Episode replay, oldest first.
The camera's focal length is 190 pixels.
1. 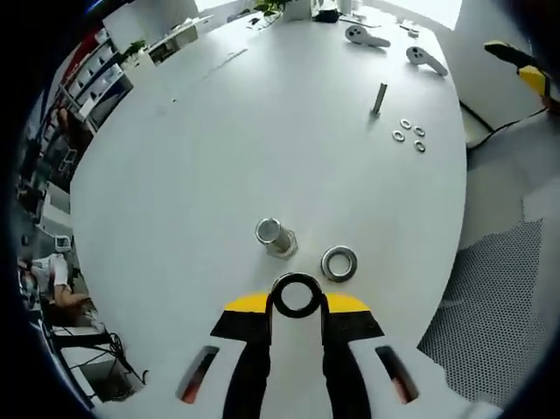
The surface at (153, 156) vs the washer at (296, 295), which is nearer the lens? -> the washer at (296, 295)
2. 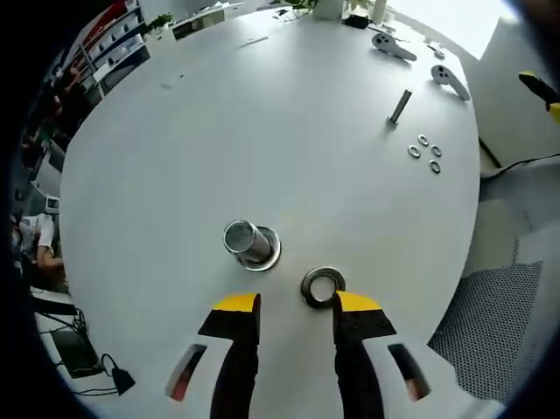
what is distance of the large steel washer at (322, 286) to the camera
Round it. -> 6in
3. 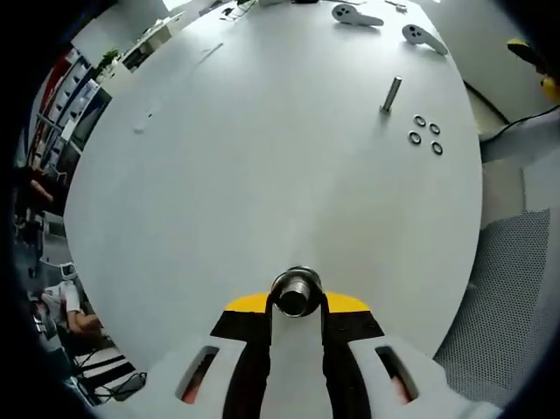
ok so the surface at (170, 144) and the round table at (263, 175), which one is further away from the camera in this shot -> the surface at (170, 144)
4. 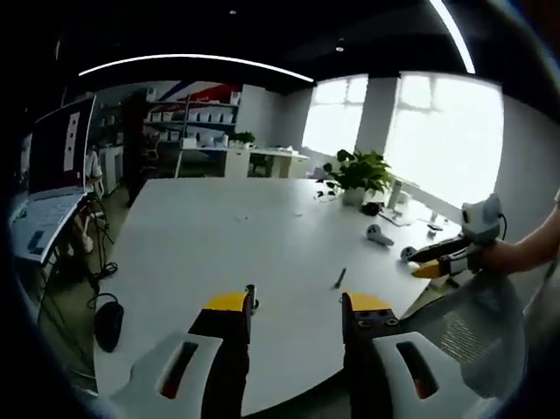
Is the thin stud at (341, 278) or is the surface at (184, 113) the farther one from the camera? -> the surface at (184, 113)
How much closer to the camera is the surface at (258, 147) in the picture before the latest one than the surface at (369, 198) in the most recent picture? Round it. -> 38in
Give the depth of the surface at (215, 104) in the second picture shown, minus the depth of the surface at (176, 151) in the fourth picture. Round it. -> -162in
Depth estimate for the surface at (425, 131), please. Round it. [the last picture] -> 78in
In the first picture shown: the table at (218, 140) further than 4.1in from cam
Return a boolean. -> true
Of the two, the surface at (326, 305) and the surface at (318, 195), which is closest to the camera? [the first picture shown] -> the surface at (326, 305)
